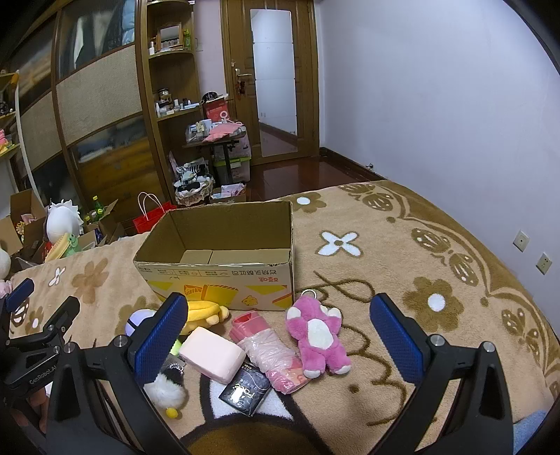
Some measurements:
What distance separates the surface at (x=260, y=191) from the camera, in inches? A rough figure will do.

66 in

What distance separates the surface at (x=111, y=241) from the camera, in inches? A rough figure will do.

38 in

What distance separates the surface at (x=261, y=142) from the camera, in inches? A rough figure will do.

80 in

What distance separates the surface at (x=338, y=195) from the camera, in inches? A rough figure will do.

23 in

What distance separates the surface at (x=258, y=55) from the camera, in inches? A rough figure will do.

58 in

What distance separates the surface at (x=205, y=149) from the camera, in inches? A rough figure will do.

60 in

